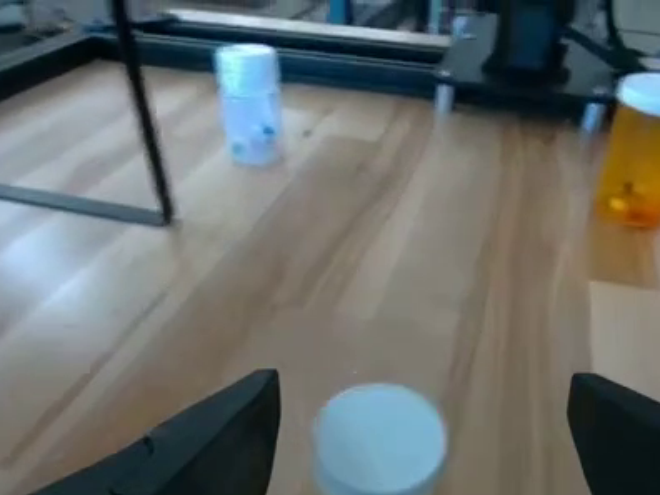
* **fingertip distance (the yellow-green bottle at (377, 489)):** 2 centimetres
